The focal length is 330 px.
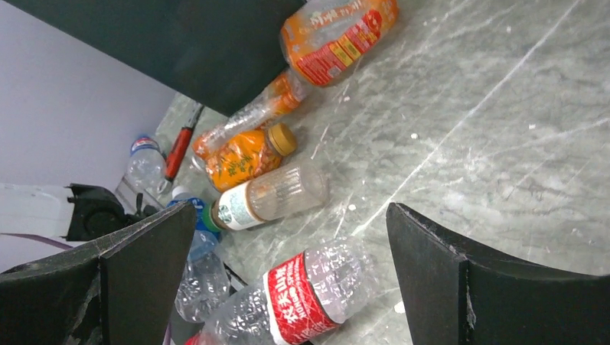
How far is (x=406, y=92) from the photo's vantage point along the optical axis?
35.6cm

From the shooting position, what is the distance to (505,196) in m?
0.259

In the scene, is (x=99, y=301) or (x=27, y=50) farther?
(x=27, y=50)

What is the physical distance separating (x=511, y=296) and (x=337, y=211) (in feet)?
0.966

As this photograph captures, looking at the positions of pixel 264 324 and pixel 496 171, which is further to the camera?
pixel 264 324

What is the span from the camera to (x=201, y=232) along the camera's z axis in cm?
43.0

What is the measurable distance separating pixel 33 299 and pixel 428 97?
34.2 centimetres

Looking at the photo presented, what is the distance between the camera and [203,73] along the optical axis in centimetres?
46.6

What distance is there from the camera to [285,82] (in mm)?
431

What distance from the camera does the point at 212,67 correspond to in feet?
1.524

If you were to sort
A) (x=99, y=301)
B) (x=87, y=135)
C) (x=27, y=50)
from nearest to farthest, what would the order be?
1. (x=99, y=301)
2. (x=27, y=50)
3. (x=87, y=135)

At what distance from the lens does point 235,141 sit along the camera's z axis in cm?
42.2

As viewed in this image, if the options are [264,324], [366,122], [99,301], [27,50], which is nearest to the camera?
[99,301]

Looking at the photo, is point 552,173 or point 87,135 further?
point 87,135

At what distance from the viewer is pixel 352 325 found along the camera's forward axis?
0.296 meters

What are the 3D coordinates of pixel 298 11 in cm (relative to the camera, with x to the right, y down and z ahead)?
(-0.8, -21.6, 43.9)

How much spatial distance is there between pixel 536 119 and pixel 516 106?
0.067 feet

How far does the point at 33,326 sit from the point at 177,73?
1.449 feet

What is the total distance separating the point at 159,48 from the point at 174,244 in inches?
14.65

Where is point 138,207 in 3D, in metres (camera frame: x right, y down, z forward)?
(-0.313, 0.066, 0.623)

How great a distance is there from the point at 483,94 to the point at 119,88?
0.701 metres

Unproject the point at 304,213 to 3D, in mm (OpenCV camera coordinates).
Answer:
(-1, 46, 382)

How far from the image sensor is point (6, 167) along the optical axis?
0.618 meters
